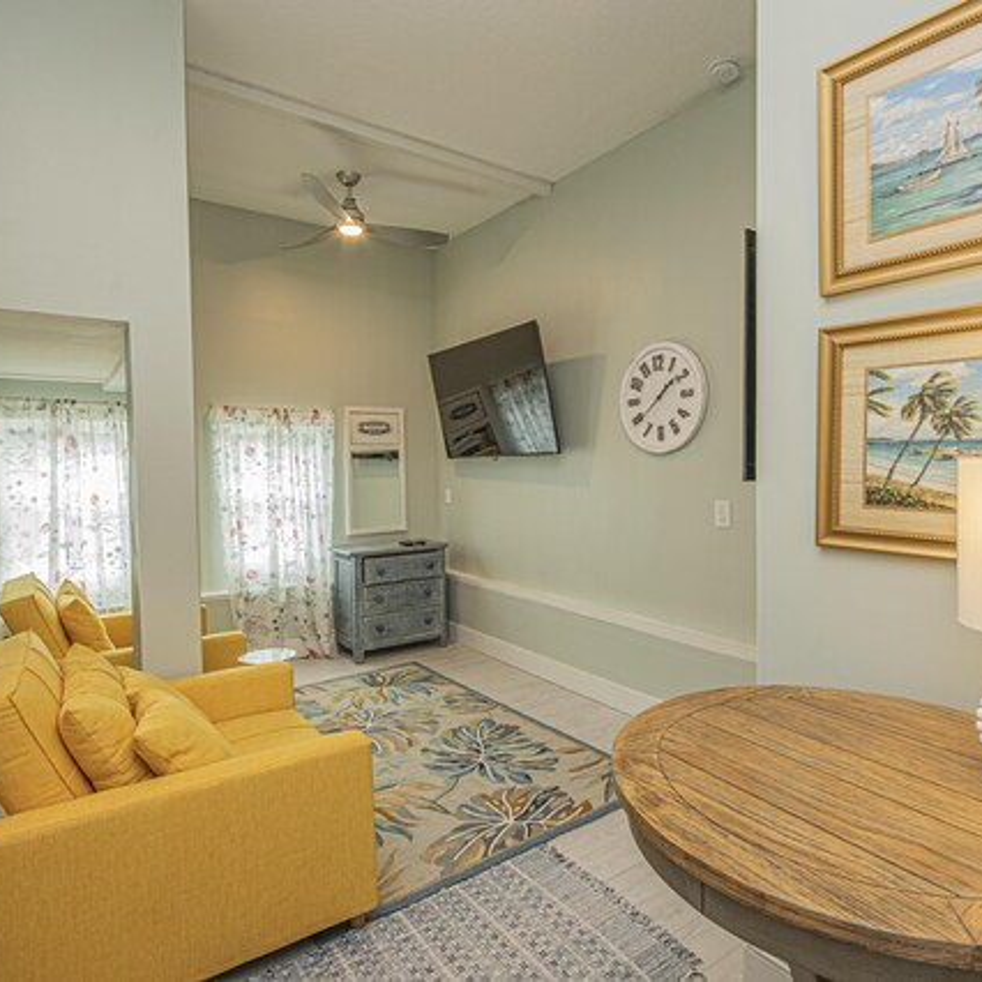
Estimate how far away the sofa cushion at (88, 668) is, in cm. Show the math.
Opposite edges: (61, 669), (120, 669)
Real span: about 19.5 cm
Apparent span = 120 - 61 = 59 px
Focal length: about 650 px
Depth = focal length * real span / apparent span = 650 * 19.5 / 59 = 214.8 cm
